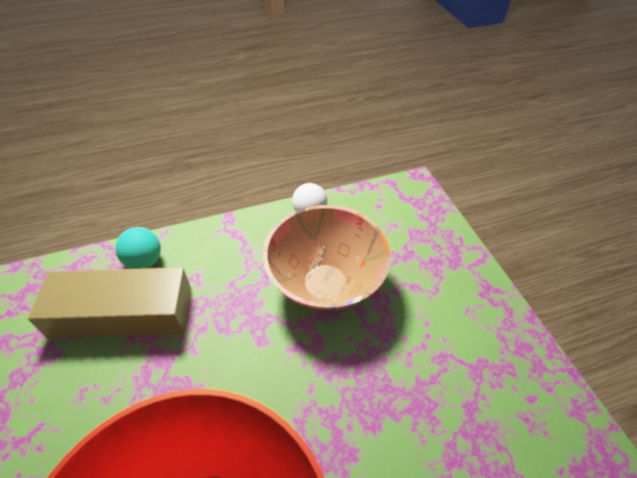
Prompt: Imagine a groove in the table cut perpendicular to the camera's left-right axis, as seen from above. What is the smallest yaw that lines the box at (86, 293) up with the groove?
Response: ~86 degrees

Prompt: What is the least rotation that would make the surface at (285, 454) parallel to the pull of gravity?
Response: ~19 degrees

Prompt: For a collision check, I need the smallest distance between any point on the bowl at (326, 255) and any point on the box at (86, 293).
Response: ~77 millimeters

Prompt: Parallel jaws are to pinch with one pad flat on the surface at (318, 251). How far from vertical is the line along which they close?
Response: ~48 degrees

